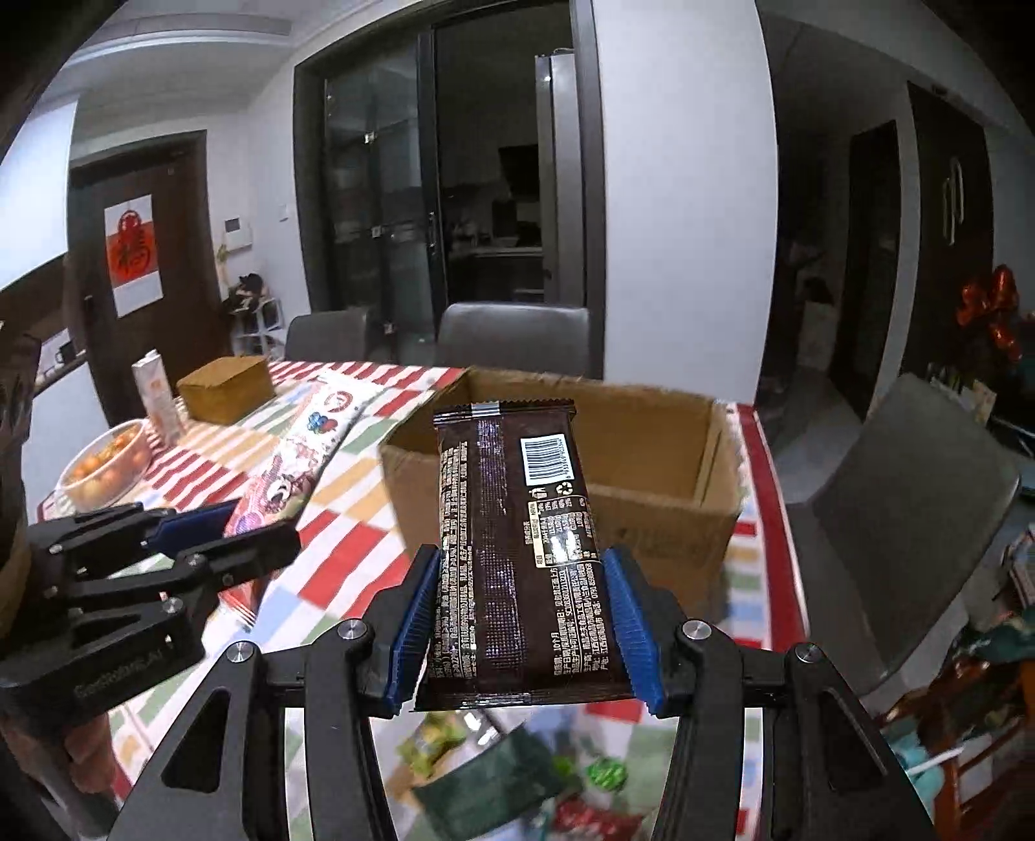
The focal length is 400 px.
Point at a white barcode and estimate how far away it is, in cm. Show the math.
Location: (544, 460)
Endpoints: (523, 463), (569, 456)
Apparent span = sqrt((569 - 523)**2 + (463 - 456)**2) = 47 px
Real span ~ 1.6 cm
Distance from the camera = focal length * real span / apparent span = 400 * 1.6 / 47 = 13.6 cm
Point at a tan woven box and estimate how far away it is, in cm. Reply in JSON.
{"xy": [227, 389], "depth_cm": 63.8}
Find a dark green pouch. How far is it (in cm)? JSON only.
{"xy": [486, 770], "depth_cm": 17.9}
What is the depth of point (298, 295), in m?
1.88
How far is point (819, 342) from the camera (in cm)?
262.3
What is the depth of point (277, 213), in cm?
163.7
